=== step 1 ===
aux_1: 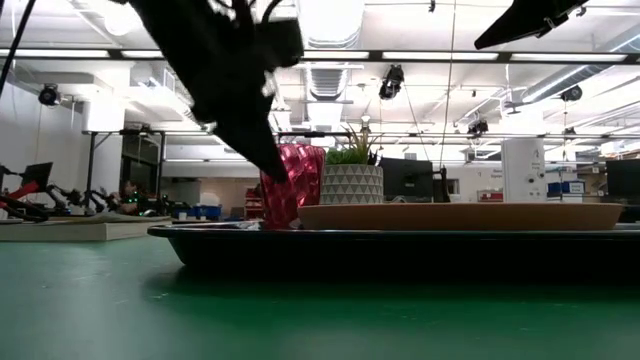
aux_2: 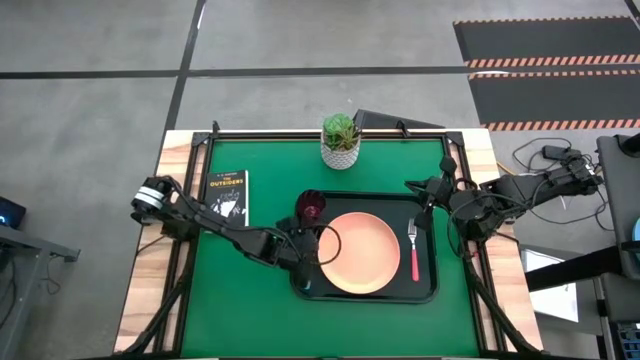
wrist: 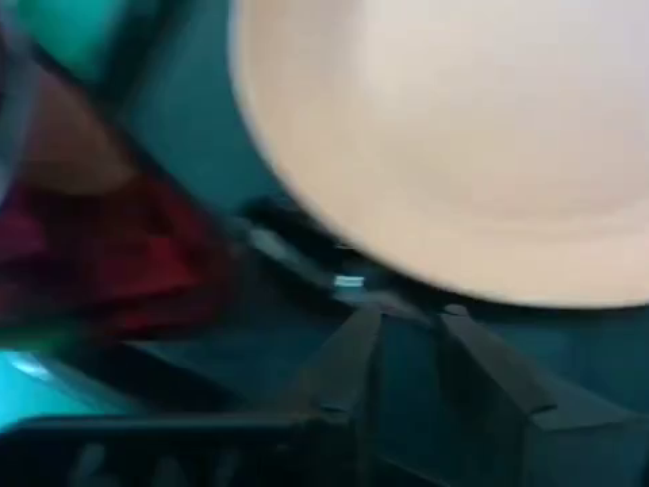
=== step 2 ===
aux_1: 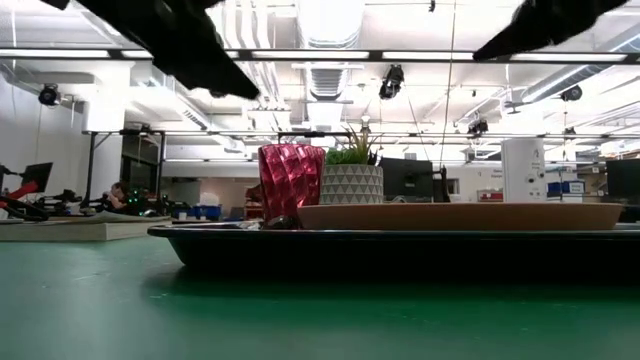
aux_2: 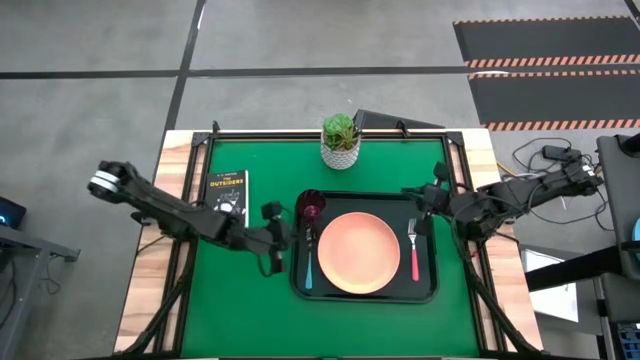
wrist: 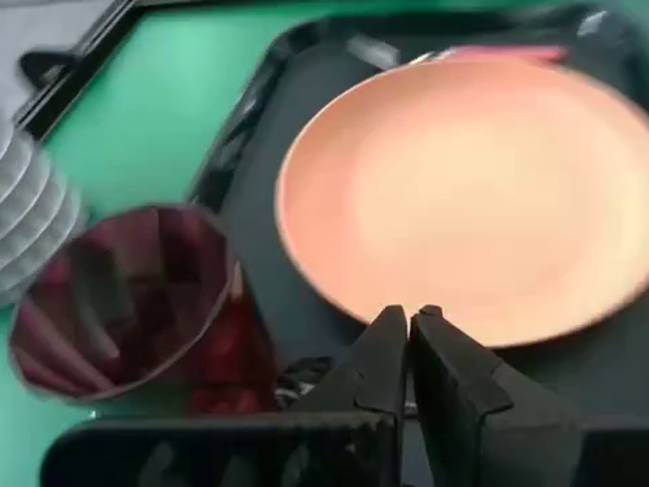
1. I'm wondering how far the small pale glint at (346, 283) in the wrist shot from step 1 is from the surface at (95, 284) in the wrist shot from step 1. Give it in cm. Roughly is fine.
About 9 centimeters
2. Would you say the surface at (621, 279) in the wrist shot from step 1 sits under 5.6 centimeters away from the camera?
No
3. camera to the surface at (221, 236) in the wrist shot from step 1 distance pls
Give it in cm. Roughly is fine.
About 20 centimeters
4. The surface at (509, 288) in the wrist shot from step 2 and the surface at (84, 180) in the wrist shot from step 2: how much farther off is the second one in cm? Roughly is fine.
About 17 centimeters
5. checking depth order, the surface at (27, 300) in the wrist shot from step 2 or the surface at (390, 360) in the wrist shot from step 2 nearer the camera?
The surface at (390, 360) in the wrist shot from step 2
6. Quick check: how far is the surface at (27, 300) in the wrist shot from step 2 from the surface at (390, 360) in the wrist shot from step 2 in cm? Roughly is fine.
About 18 centimeters
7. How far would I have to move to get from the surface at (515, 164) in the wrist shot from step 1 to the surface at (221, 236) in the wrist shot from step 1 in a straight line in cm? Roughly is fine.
About 13 centimeters
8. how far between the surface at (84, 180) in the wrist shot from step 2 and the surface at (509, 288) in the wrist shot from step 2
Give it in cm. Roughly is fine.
About 39 centimeters
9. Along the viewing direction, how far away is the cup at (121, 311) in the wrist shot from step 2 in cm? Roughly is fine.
About 23 centimeters
